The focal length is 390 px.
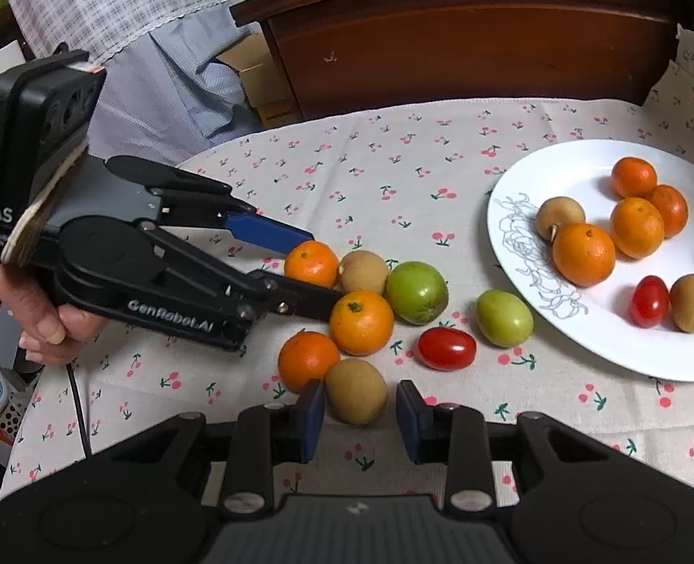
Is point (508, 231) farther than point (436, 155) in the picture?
No

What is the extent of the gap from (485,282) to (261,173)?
9.83 inches

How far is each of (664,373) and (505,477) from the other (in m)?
0.09

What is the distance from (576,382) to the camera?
0.15 metres

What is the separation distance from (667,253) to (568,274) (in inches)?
3.16

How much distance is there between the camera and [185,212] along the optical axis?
0.677ft

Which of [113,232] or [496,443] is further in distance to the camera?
[113,232]

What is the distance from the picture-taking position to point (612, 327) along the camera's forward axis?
147mm

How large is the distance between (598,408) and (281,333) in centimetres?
16.9

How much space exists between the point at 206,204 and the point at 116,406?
0.14 metres

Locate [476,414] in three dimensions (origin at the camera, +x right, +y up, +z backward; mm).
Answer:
(33, -33, -89)

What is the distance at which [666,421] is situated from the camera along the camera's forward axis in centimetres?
11.6

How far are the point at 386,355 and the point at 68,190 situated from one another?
171 mm

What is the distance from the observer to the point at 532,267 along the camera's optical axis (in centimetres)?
18.2

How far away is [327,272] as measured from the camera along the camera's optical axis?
0.21 m

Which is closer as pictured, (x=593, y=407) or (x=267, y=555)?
(x=267, y=555)

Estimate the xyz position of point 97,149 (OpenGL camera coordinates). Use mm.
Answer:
(-460, 249, -573)

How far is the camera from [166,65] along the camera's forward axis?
1.655 feet

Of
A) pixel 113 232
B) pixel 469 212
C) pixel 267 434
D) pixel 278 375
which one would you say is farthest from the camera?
pixel 469 212

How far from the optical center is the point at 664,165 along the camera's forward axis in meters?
0.21

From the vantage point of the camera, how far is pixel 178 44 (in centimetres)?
49.4

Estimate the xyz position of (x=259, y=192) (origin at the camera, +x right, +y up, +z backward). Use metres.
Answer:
(-0.080, 0.082, -0.337)

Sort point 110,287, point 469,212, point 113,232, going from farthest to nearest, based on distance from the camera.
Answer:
1. point 469,212
2. point 113,232
3. point 110,287
